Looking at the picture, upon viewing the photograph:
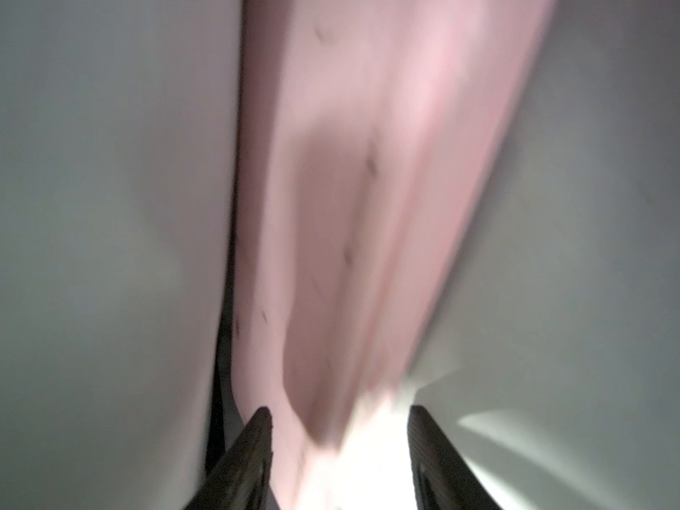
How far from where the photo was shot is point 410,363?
0.101 metres

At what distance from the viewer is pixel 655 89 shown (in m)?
0.055

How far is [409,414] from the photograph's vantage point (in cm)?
9.9

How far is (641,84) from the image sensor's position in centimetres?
5.6

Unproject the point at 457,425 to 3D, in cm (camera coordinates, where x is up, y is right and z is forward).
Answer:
(-5.5, 4.0, 9.7)

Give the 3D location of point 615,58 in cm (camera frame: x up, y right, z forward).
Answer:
(3.7, 5.6, 5.7)

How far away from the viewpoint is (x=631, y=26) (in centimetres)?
5.5

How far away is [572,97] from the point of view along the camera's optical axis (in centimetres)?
6.2

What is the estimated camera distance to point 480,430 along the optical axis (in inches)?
3.66

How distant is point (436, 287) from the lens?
0.294 ft

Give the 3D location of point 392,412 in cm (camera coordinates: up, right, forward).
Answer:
(-5.5, 2.0, 10.7)

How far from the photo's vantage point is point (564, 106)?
6.3cm

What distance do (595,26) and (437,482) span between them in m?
0.101
